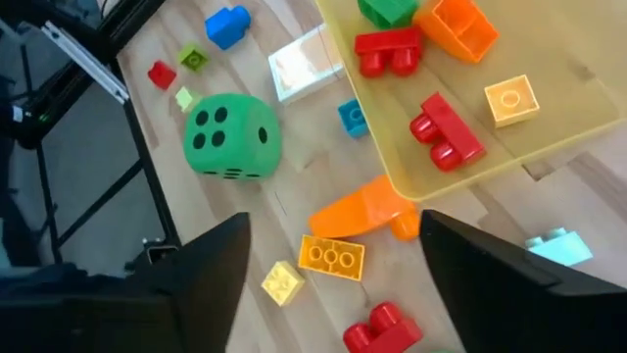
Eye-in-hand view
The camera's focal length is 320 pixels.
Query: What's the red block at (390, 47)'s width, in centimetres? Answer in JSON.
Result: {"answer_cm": 3.9}
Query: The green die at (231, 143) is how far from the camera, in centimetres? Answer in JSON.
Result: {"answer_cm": 31.0}
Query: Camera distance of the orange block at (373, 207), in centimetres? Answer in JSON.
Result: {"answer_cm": 28.5}
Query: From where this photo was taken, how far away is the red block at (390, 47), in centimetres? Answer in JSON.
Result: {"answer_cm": 30.6}
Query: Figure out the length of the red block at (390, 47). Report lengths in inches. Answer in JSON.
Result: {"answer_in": 2.3}
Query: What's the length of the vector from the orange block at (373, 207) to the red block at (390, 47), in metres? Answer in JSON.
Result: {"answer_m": 0.154}
